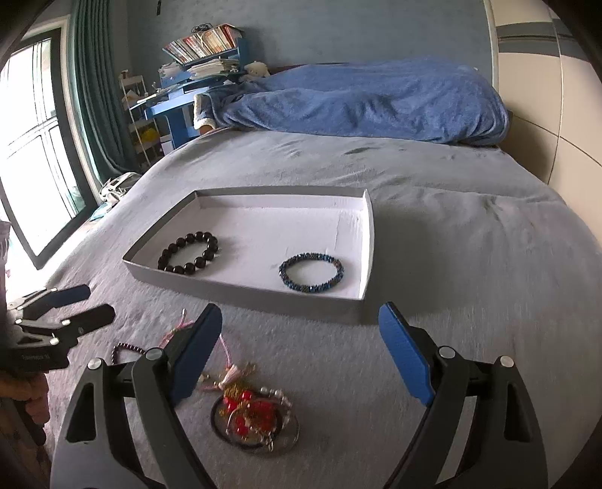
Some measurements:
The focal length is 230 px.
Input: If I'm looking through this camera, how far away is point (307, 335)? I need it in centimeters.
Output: 18.6 centimeters
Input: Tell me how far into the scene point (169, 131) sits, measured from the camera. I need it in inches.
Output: 60.0 inches
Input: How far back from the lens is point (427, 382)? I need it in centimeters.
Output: 5.8 centimeters
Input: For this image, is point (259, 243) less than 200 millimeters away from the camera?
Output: No
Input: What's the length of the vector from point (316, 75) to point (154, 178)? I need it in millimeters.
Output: 888 millimeters
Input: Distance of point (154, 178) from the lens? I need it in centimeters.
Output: 55.2 centimeters
